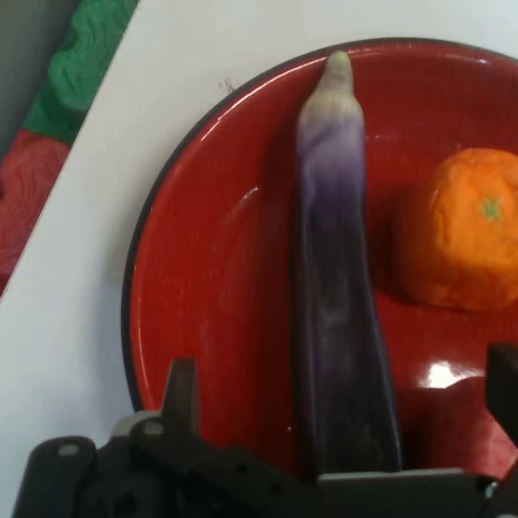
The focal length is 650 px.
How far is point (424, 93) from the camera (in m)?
0.30
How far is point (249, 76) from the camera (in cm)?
32.4
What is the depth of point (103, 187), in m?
0.30
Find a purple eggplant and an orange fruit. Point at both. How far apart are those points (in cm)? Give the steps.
Purple eggplant: at (339, 324), depth ≈ 25.1 cm
Orange fruit: at (477, 229), depth ≈ 25.0 cm
Difference across the image ≈ 6.4 cm
Depth difference = 25.1 − 25.0 = 0.1 cm
Straight-line distance = √(difference across the image² + depth difference²) = √(6.4² + 0.1²) = 6.4 cm
